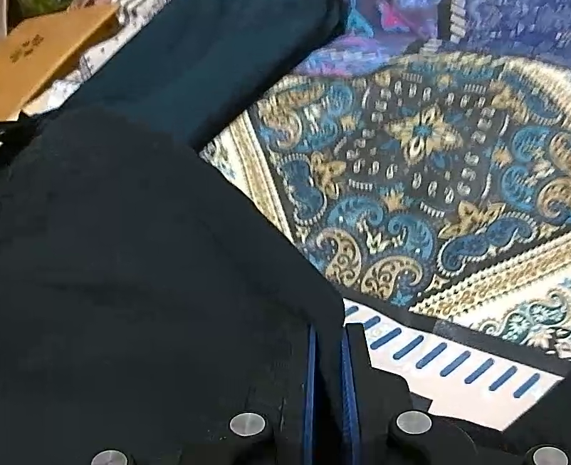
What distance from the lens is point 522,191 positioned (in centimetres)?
18.3

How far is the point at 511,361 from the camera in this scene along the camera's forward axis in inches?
5.87

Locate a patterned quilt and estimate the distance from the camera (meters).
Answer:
(510, 158), 0.192 meters

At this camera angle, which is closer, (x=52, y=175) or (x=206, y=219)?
(x=206, y=219)

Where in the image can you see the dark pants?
(105,301)

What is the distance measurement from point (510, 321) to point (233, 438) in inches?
5.15

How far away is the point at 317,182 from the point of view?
0.214m

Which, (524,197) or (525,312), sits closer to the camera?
(525,312)

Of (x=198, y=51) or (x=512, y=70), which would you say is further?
(x=198, y=51)

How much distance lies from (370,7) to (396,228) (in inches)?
11.45

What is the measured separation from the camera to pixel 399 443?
7.1 cm

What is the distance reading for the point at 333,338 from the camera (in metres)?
0.129

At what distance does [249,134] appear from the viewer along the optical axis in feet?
0.799

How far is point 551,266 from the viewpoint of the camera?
0.541ft

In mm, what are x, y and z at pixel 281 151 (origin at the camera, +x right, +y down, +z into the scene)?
(-2, -43, 231)

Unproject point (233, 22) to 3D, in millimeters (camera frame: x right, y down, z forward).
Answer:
(-50, -193, 373)

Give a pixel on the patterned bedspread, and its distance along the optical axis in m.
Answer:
(475, 158), 0.198 m

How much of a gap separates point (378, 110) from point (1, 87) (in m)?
0.648

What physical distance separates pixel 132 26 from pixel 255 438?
539mm

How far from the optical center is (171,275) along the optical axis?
0.156 m
